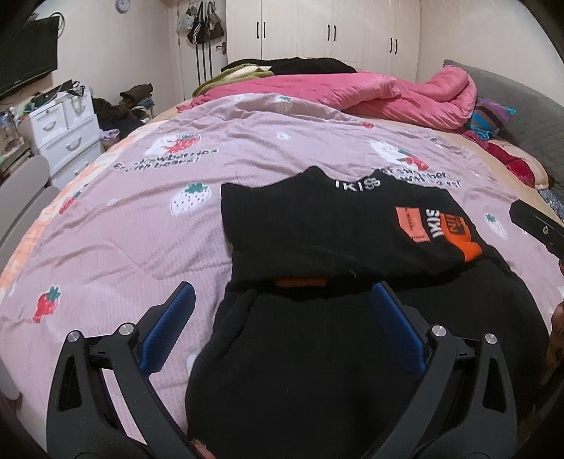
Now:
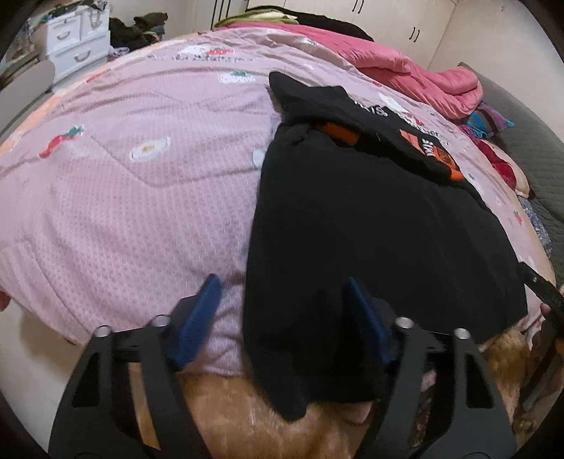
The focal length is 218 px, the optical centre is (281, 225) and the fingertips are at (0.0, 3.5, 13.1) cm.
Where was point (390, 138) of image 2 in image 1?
[372, 263]
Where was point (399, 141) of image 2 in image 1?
[390, 250]
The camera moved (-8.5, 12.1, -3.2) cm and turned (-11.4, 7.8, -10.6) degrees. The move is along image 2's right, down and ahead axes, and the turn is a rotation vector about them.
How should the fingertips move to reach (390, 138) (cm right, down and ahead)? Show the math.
Same point in image 1: (372, 263)
Lens distortion: too large to triangulate
Depth ≈ 24.3 cm
Right of the camera ≈ 14.2 cm
Down from the camera ≈ -11.3 cm
From the fingertips = (right, down, depth) - fingertips = (14.2, -11.3, 24.3) - (0.0, 3.5, 13.1) = (14.2, -14.8, 11.2) cm
Would closing now pinch that exact spot? no
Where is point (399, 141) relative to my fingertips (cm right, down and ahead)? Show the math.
Same point in image 1: (390, 250)
Lens distortion: too large to triangulate
Depth ≈ 25.7 cm
Right of the camera ≈ 16.5 cm
Down from the camera ≈ -11.7 cm
From the fingertips = (right, down, depth) - fingertips = (16.5, -11.7, 25.7) - (0.0, 3.5, 13.1) = (16.5, -15.2, 12.6) cm
Would closing now pinch that exact spot? no
